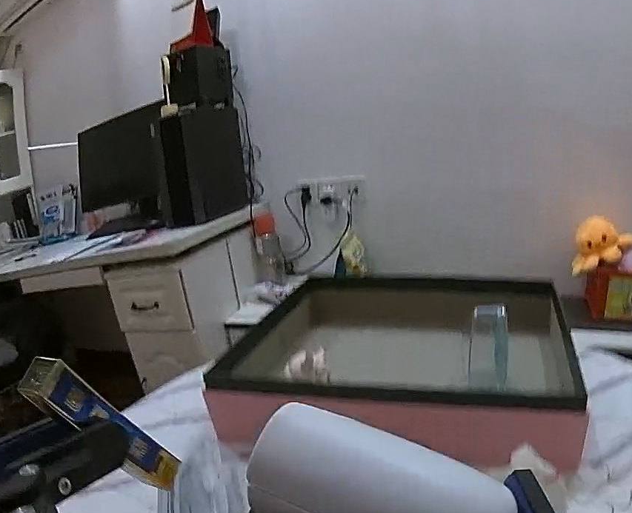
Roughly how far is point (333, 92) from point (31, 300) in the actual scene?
About 143.3 cm, straight-line.

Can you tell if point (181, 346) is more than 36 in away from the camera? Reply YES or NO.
YES

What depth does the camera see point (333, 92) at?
Looks like 143.1 cm.

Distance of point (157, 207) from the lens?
I'd estimate 171.9 cm.

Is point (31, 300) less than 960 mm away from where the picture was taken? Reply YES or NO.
NO

